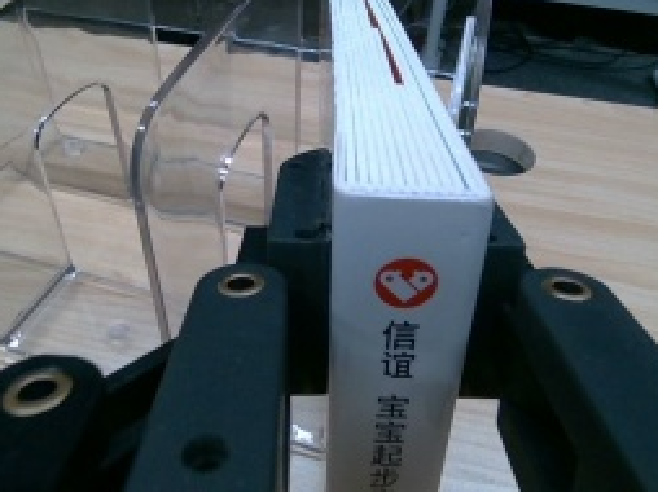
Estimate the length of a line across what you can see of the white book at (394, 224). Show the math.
Physical size ≈ 1.9 cm
Edges: (334, 225), (489, 224)
Size in the image = √((489 - 334)² + (225 - 224)²) = 155 px
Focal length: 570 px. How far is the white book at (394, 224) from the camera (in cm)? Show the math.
Distance from the camera = focal length · physical size / size in the image = 570 · 1.9 / 155 = 7.0 cm
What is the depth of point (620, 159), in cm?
34.7
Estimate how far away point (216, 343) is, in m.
0.063
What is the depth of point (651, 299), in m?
0.261
